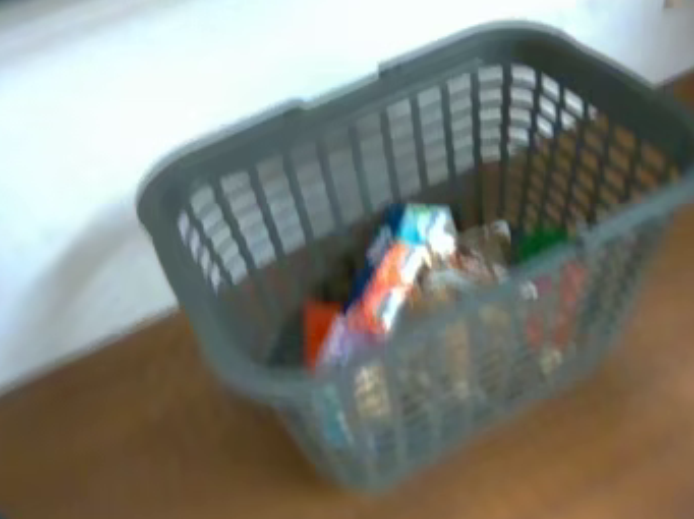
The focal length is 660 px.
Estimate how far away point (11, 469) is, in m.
0.729
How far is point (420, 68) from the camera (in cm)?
65.0
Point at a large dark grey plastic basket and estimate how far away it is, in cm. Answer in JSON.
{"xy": [505, 127], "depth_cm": 72.8}
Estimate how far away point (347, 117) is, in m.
0.641
